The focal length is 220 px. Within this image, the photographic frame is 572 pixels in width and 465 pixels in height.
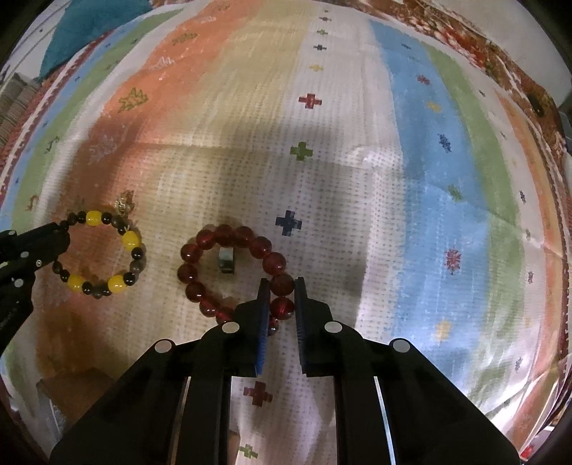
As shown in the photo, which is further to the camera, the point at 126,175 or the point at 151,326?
the point at 126,175

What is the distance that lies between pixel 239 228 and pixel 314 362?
0.090 metres

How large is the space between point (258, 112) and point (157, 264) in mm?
140

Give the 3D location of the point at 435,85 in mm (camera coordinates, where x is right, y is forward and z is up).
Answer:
(207, 196, 203)

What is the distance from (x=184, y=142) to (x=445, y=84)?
0.355m

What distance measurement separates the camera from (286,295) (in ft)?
0.394

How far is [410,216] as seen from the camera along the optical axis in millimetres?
142

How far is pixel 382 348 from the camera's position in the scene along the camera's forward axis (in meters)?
0.068

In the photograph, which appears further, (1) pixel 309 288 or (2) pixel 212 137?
(2) pixel 212 137

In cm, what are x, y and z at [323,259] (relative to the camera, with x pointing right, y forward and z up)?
(2.3, 13.3, -1.5)

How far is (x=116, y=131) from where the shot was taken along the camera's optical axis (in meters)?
0.151

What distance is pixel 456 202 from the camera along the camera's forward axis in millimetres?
150

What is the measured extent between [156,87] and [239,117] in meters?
0.119

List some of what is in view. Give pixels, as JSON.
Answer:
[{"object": "red bracelet", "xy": [232, 271]}]

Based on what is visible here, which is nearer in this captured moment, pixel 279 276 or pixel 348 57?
pixel 279 276

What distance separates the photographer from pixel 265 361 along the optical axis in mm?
118

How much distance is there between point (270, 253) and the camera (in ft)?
0.420

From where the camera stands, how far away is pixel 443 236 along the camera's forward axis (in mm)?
142
